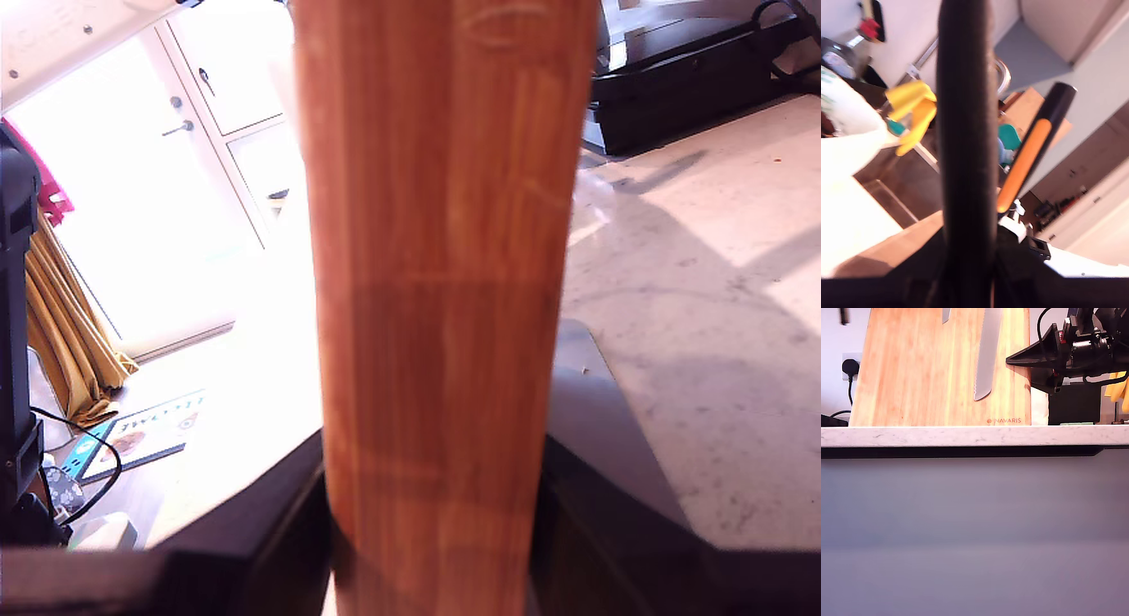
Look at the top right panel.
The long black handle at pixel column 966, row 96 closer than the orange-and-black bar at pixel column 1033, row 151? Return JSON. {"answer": true}
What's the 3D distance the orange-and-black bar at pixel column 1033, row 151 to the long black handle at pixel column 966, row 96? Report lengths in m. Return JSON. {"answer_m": 0.161}
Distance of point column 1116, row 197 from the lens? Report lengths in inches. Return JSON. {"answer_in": 132.4}
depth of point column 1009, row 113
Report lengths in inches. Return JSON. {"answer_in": 66.9}
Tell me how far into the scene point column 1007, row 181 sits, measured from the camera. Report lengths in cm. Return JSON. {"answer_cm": 23.3}
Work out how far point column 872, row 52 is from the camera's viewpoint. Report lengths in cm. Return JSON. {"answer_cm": 69.7}
